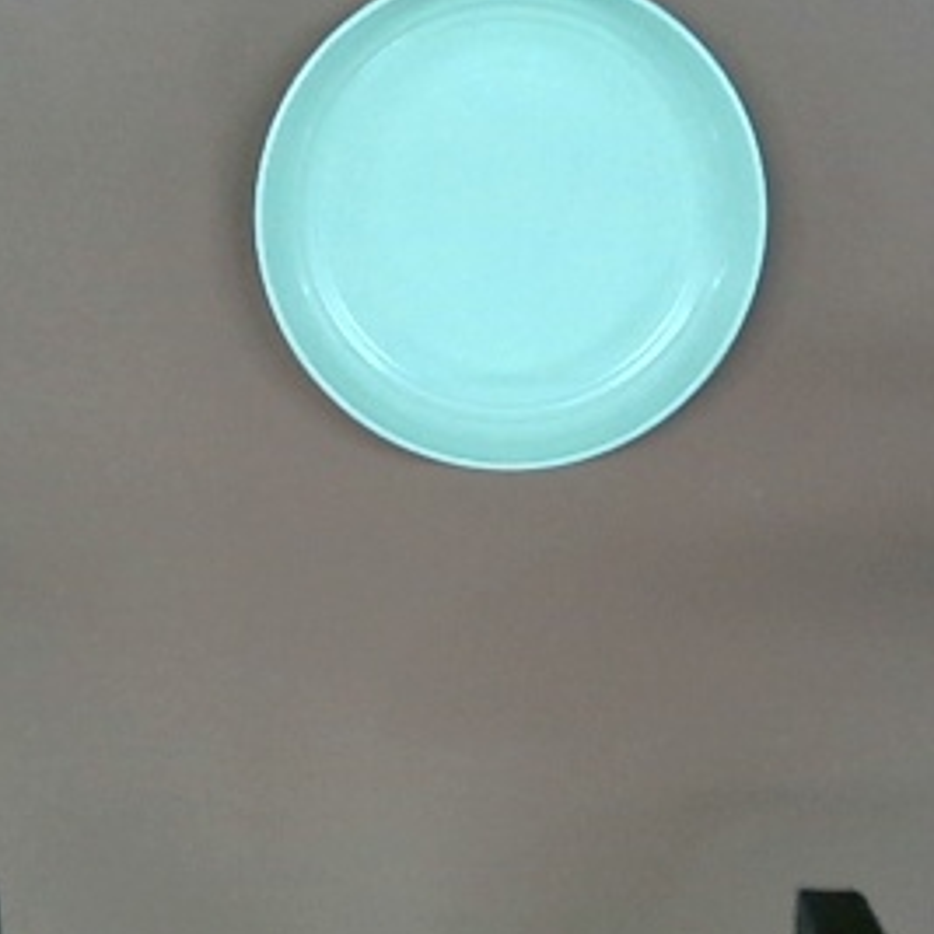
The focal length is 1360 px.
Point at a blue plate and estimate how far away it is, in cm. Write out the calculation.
Position in the image: (508, 180)
Edge pixels: (257, 215), (764, 215)
Size in pixels = 764 - 257 = 507 px
True size ≈ 19.7 cm
Depth = focal length · true size / size in pixels = 1360 · 19.7 / 507 = 52.8 cm
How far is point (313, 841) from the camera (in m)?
0.636
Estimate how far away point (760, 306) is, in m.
0.559
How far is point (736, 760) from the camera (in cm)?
62.4
